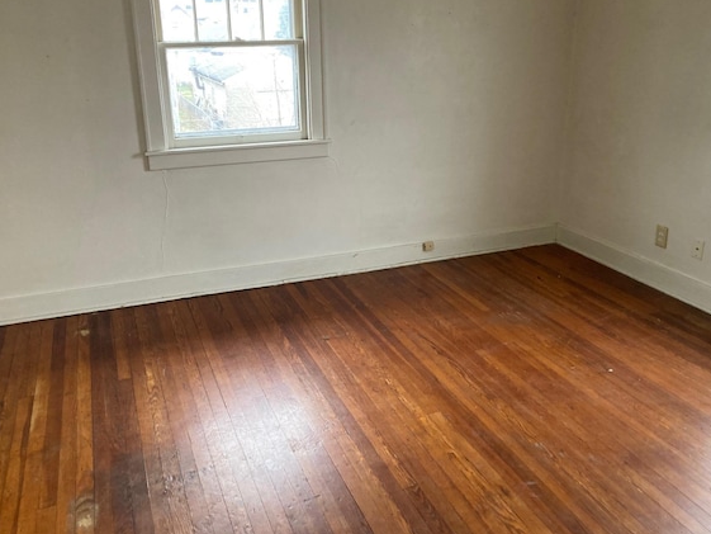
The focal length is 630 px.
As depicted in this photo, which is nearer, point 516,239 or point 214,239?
point 214,239

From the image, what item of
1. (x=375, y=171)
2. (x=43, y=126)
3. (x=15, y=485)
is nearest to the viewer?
(x=15, y=485)

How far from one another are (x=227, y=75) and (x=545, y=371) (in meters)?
2.24

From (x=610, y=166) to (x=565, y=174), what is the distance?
0.42 m

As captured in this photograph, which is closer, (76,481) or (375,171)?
(76,481)

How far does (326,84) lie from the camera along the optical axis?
141 inches

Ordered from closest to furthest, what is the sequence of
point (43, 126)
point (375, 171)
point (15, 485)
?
point (15, 485), point (43, 126), point (375, 171)

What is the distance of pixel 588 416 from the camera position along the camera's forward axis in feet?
8.19

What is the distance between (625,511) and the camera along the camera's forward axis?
200 centimetres

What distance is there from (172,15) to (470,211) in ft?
7.19

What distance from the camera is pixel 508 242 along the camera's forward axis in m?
4.39

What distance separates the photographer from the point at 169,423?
2.50 metres

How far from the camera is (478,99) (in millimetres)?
3988

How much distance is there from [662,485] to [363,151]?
243 cm

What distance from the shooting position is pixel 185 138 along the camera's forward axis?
3.43 metres

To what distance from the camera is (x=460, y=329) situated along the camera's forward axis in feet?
10.7

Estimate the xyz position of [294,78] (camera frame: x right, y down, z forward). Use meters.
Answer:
(-0.34, -1.07, 3.55)

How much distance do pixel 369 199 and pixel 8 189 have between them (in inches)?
77.9

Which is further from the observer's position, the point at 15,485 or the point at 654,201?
the point at 654,201

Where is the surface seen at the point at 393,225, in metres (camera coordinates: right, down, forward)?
(0.25, -0.27, 4.05)

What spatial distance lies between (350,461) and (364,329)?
107cm

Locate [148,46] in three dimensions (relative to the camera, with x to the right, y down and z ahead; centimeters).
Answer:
(-104, -112, 318)

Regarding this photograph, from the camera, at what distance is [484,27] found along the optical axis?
3843mm
